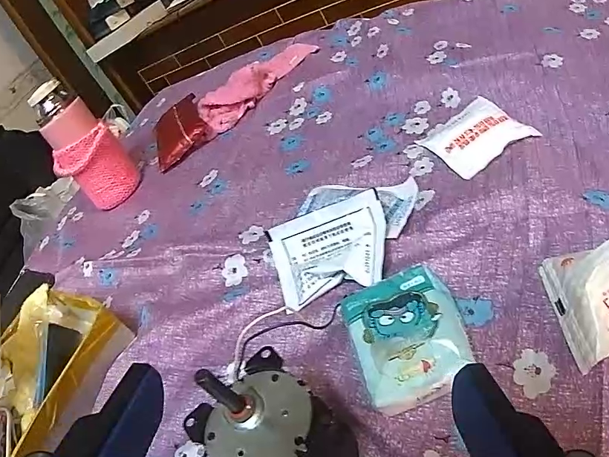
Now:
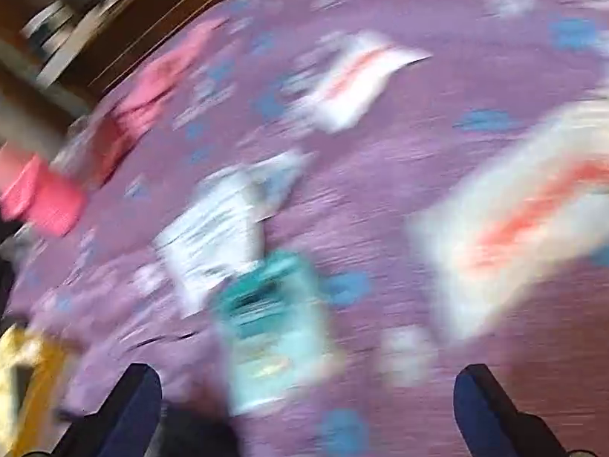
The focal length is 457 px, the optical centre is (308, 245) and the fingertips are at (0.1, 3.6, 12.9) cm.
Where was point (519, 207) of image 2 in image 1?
out of view
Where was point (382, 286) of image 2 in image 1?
[509, 314]
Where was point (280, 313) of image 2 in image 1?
[421, 321]
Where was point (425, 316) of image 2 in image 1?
[548, 343]
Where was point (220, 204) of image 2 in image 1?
[344, 215]
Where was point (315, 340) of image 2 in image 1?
[454, 350]
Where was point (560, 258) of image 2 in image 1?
out of view
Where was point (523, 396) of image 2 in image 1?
out of view
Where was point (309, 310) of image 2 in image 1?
[447, 324]
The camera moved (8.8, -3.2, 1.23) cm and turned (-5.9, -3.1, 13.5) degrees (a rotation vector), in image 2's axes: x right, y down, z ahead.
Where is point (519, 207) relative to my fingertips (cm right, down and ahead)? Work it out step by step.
In image 1: out of view, so can't triangulate
Depth by eye ≈ 15.1 cm
Right of the camera ≈ 7.6 cm
Down from the camera ≈ -1.3 cm
Offset = (right, down, depth) - fingertips = (7.6, -1.3, 15.1) - (0.1, 3.6, 12.9) = (7.5, -4.9, 2.2) cm
Between the fingers? no
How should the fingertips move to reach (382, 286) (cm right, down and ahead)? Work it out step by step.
In image 1: (509, 314)
Lens distortion: too large to triangulate
Depth by eye ≈ 20.5 cm
Right of the camera = (x - centre x) * depth / focal length = (382 - 308) * 20.5 / 457 = 3.3 cm
Down from the camera = (y - centre y) * depth / focal length = (286 - 245) * 20.5 / 457 = 1.8 cm
Offset = (right, down, depth) - fingertips = (3.3, 1.8, 20.5) - (0.1, 3.6, 12.9) = (3.2, -1.8, 7.6) cm
Between the fingers? no
